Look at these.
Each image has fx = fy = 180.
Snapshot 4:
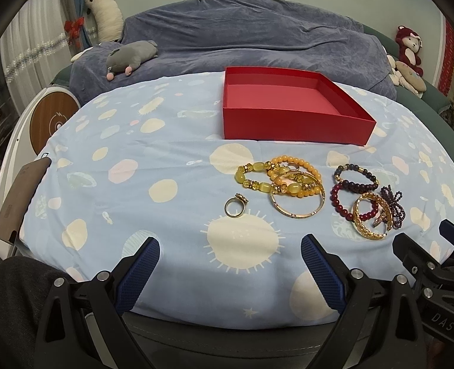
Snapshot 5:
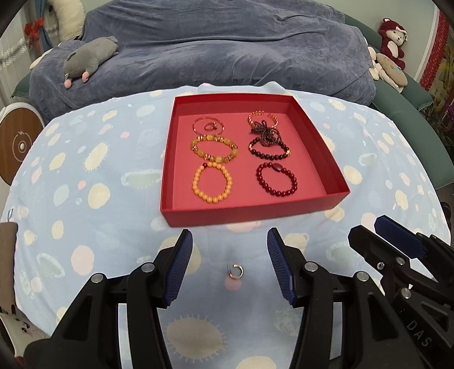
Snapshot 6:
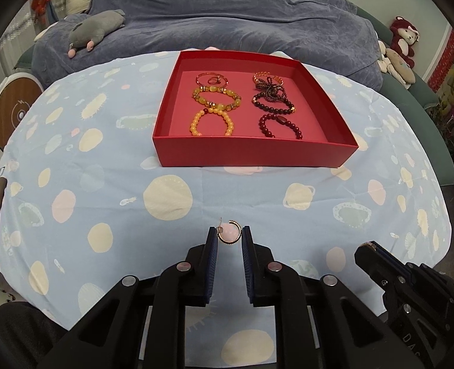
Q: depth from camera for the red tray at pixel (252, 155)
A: 0.190 meters
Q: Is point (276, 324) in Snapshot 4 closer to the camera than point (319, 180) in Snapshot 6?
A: Yep
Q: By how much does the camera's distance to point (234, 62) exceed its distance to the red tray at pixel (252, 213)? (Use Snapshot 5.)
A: 0.518 meters
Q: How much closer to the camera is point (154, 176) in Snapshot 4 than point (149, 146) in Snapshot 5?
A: 0.088 meters
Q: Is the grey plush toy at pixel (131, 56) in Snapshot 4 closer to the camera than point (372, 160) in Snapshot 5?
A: Nope
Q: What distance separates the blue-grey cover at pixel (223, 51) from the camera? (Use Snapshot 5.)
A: 0.740 meters
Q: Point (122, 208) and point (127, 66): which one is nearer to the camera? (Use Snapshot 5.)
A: Point (122, 208)
